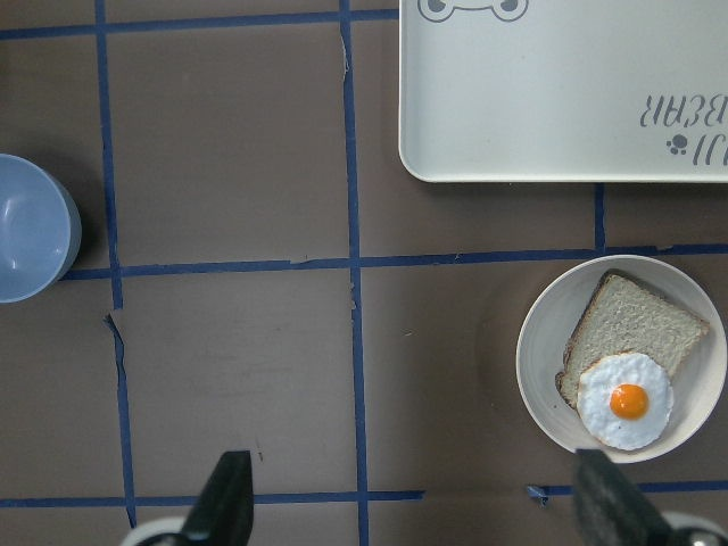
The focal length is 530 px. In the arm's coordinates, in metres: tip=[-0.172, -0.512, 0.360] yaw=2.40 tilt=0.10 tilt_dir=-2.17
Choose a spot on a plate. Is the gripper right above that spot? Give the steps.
Plate: pixel (549, 323)
Going straight down, the gripper lands at: (388, 327)
Gap right in the image ≈ 0.157 m
Gap up in the image ≈ 0.002 m
Image right, in the arm's axes = (cos(yaw), sin(yaw)) = (cos(2.40), sin(2.40)) = (-0.737, 0.675)
Image up, in the arm's axes = (-sin(yaw), cos(yaw)) = (-0.675, -0.737)
Move = gap right · image right + gap up · image up = 0.157 · (-0.737, 0.675) + 0.002 · (-0.675, -0.737) = (-0.117, 0.105) m
Target = tip + move = (-0.172, -0.512) + (-0.117, 0.105) = (-0.289, -0.407) m
Distance to move = √((-0.117)² + 0.105²) = 0.157 m
Lined up (within 0.02 m)? 0.157 ≥ 0.02, so no
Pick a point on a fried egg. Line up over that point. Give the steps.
Fried egg: pixel (626, 389)
Going straight down, the gripper lands at: (388, 327)
Gap right in the image ≈ 0.218 m
Gap up in the image ≈ -0.058 m
Image right, in the arm's axes = (cos(yaw), sin(yaw)) = (cos(2.40), sin(2.40)) = (-0.737, 0.675)
Image up, in the arm's axes = (-sin(yaw), cos(yaw)) = (-0.675, -0.737)
Move = gap right · image right + gap up · image up = 0.218 · (-0.737, 0.675) + (-0.058) · (-0.675, -0.737) = (-0.122, 0.190) m
Target = tip + move = (-0.172, -0.512) + (-0.122, 0.190) = (-0.294, -0.322) m
Distance to move = √((-0.122)² + 0.190²) = 0.226 m
Lined up to begin with (within 0.02 m)? 0.226 ≥ 0.02, so no
